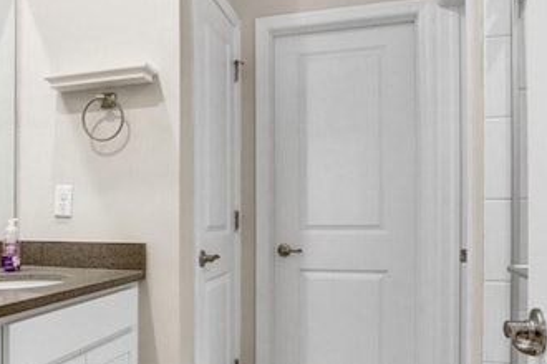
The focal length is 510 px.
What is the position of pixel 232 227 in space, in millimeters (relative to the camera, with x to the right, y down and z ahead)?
(-207, 225, 2490)

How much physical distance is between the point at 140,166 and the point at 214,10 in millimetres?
834

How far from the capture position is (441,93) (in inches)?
95.2

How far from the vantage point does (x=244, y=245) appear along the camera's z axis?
8.50 ft

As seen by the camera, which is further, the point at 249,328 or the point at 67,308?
the point at 249,328

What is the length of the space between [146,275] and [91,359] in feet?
1.31

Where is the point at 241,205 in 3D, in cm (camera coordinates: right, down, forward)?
(-17, 12, 259)

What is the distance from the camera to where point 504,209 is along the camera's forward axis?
57.4 inches

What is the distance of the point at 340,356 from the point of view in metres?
2.56

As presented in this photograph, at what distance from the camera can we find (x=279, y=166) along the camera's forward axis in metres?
2.64

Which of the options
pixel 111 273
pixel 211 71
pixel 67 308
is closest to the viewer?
pixel 67 308

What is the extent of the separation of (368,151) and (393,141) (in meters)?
0.12

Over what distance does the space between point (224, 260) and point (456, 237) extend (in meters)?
1.01

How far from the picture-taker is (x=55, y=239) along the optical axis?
1875 mm

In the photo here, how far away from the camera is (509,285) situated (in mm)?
1442

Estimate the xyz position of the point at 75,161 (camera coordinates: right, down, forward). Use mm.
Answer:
(-761, -80, 1878)

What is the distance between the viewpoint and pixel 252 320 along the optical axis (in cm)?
256

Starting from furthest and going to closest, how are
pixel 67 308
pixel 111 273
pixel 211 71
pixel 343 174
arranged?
pixel 343 174 → pixel 211 71 → pixel 111 273 → pixel 67 308

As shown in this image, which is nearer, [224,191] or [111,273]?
[111,273]

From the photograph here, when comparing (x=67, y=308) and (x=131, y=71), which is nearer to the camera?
(x=67, y=308)

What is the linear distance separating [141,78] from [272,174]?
40.2 inches

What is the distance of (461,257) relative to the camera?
2.33 m

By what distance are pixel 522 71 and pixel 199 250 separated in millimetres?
1187
